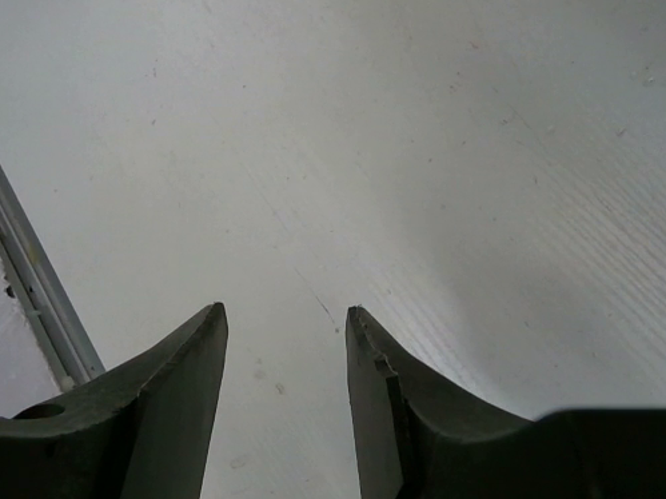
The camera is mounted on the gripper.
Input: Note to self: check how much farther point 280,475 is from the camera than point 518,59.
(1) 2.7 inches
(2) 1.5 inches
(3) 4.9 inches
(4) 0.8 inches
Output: 2
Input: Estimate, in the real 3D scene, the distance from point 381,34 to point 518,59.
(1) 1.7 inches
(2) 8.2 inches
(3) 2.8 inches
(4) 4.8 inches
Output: 3
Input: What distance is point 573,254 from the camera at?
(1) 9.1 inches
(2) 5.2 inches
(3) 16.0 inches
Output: 1
